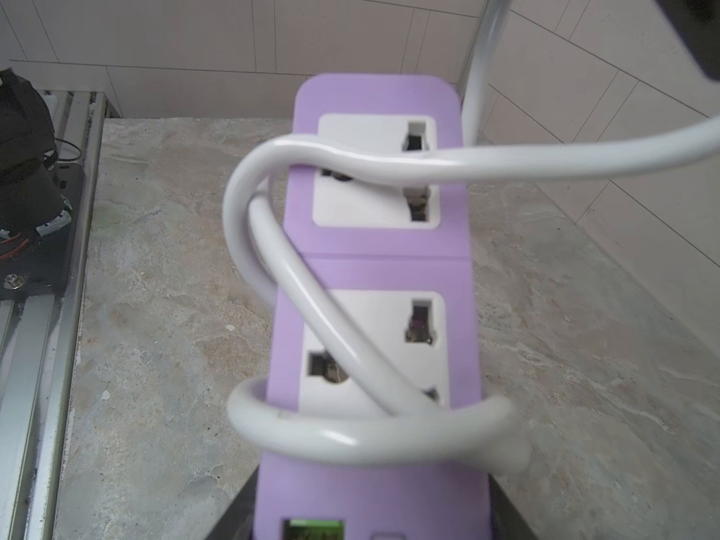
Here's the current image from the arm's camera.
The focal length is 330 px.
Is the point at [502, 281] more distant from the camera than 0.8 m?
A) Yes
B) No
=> B
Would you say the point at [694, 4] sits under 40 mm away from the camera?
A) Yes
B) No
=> B
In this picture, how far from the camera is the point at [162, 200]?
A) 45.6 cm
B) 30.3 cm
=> A
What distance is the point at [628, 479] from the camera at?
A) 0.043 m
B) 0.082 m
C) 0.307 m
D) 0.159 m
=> C
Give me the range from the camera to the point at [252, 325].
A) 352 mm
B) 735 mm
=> A
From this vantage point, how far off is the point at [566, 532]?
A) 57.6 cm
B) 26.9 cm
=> B
